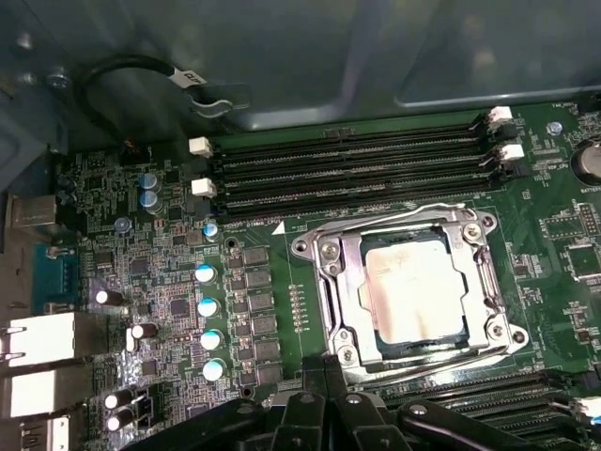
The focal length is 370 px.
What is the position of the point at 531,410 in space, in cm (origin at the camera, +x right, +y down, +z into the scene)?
(10.1, 7.9, 16.0)

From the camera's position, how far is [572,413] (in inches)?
6.08

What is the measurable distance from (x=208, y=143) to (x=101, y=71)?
0.052m

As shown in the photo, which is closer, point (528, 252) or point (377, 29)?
point (377, 29)

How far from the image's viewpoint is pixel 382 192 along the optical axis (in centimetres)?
18.4

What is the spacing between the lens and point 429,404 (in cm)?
10.6

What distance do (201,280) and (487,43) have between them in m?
0.157

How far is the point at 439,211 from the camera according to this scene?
7.19 inches

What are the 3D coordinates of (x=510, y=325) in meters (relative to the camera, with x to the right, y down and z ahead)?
(0.098, 0.045, 0.171)

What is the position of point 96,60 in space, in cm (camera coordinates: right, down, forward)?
(-7.2, -6.0, 13.2)

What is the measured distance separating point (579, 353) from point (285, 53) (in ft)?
0.616

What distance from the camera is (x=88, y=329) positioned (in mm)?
149

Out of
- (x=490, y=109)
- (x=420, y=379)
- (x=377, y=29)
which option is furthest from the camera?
(x=490, y=109)

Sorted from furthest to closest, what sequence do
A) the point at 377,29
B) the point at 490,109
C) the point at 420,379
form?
the point at 490,109 → the point at 420,379 → the point at 377,29

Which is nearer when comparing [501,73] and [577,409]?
[577,409]

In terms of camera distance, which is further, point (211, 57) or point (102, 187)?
point (102, 187)

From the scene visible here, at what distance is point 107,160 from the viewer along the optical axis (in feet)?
0.600

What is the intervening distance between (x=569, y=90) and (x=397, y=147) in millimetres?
101

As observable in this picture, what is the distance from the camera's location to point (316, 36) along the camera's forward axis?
0.139m

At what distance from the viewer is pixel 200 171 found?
16.5 centimetres

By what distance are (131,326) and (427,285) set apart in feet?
0.436

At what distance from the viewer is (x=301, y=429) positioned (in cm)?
9.1

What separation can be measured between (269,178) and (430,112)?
94 millimetres
